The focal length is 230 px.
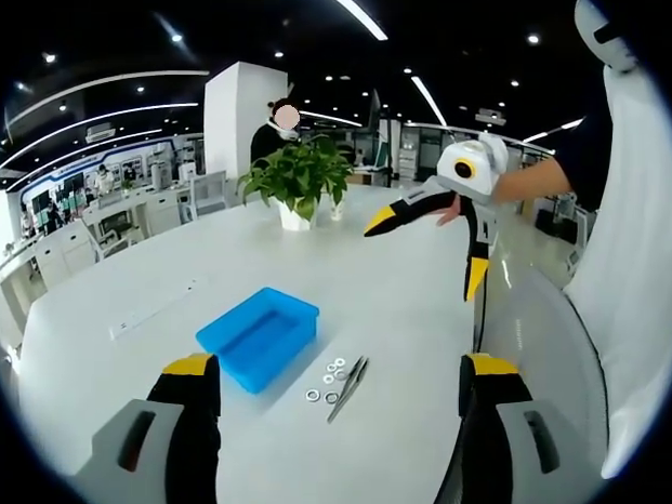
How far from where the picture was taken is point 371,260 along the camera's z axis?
0.617 meters

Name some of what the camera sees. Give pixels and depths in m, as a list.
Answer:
- tweezers (350, 383): 0.275 m
- container (259, 335): 0.352 m

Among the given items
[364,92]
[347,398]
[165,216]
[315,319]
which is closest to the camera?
[347,398]

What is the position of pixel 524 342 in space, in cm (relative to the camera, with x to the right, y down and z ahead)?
(140.6, 67.0, 116.9)

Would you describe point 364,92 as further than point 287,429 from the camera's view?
Yes

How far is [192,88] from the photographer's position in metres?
2.846

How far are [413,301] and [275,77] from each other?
394.7 centimetres

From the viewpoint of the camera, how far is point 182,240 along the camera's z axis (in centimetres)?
74.3

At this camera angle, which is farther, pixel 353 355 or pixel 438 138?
pixel 438 138

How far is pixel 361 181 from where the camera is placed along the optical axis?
292.4 centimetres

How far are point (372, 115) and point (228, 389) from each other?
2.011 m

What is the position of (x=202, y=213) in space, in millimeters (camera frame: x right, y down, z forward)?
(-1503, -438, 2246)

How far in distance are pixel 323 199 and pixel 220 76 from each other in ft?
10.517

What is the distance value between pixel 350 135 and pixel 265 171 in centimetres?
538.3

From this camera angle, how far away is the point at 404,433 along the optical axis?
7.85 inches

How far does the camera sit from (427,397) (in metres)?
0.243

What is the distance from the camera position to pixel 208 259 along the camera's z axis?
0.608 m

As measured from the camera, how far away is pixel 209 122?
2858 mm
